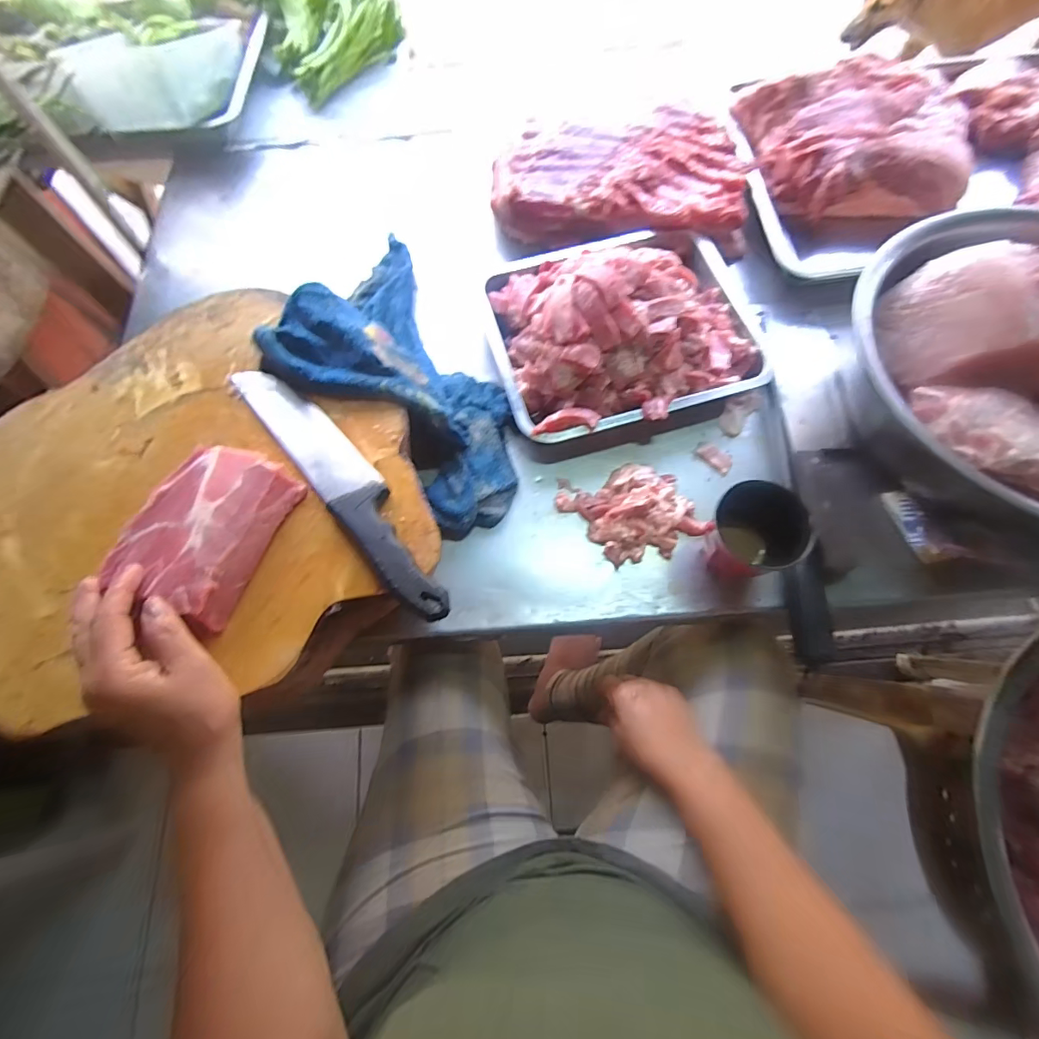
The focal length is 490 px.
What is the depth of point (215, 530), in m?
0.369
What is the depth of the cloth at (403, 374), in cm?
53.2
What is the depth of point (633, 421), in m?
0.517
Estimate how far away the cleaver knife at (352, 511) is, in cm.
42.9
